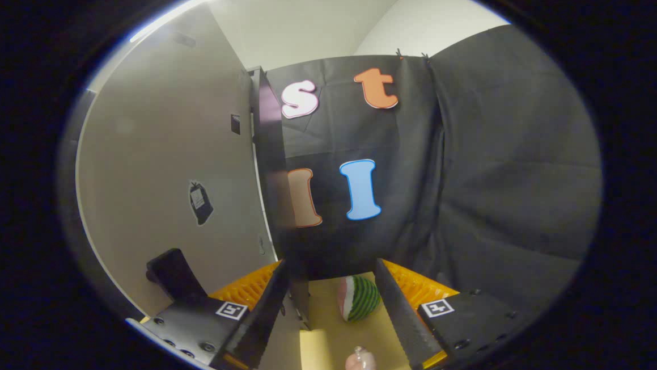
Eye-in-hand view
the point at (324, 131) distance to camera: 773 mm
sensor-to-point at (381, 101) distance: 731 mm
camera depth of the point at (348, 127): 765 mm
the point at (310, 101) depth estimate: 760 mm
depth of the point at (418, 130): 709 mm
